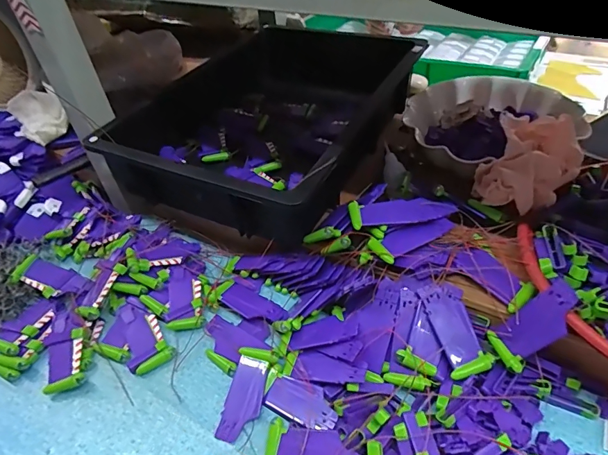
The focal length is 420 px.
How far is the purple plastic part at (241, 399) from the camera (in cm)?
41.2
